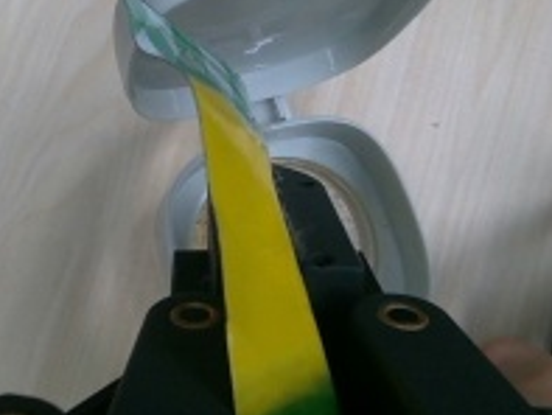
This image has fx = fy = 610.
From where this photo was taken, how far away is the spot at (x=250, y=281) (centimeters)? Roughly 7.6 centimeters from the viewpoint.
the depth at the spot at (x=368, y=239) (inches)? Around 7.9 inches.
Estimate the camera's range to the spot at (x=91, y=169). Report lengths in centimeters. I'd say 26.8 centimeters.
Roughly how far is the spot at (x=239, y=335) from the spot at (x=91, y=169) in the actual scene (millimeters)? Estimated: 215 millimeters.
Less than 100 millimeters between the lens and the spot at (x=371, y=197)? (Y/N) N.
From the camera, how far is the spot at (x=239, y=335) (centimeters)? I'd estimate 7.1 centimeters.
